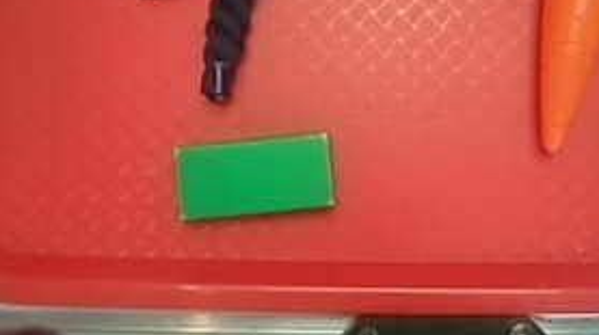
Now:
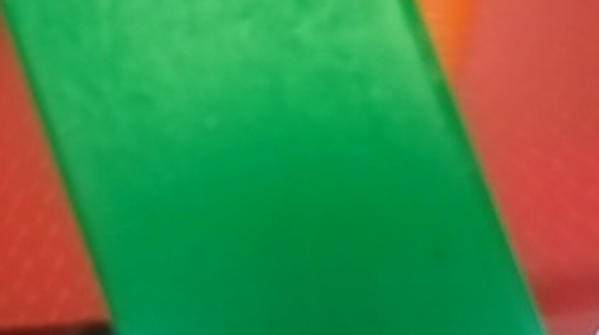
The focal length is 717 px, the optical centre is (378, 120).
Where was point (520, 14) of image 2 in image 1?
out of view
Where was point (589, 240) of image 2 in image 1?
out of view
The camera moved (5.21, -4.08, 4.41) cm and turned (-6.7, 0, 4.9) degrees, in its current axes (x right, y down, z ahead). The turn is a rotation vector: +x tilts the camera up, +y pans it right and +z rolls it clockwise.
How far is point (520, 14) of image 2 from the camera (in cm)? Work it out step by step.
Match in image 1: out of view, so can't triangulate
Depth by eye ~ 23.5 cm
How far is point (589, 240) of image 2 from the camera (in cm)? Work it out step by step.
Match in image 1: out of view, so can't triangulate
Depth by eye ~ 23.9 cm
